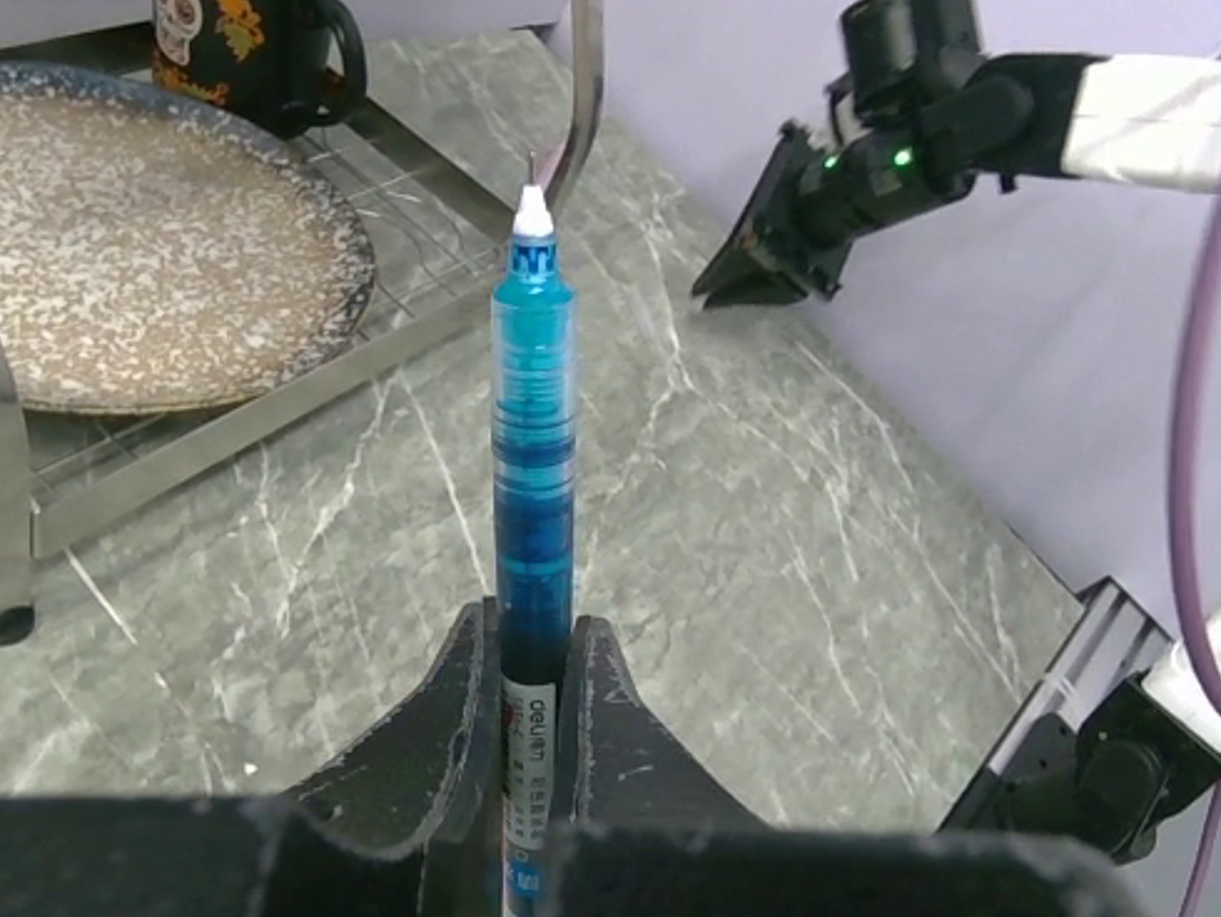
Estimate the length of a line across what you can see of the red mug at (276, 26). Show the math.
True span ~ 11.6 cm
Edge pixels: (155, 26), (352, 26)
Span in pixels = 352 - 155 = 197 px
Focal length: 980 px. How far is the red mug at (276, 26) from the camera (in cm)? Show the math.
Depth = focal length * true span / span in pixels = 980 * 11.6 / 197 = 57.7 cm
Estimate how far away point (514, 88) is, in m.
0.827
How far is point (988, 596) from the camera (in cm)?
72.1
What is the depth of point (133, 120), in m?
0.560
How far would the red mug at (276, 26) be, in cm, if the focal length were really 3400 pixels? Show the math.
Depth = focal length * true span / span in pixels = 3400 * 11.6 / 197 = 200.2 cm
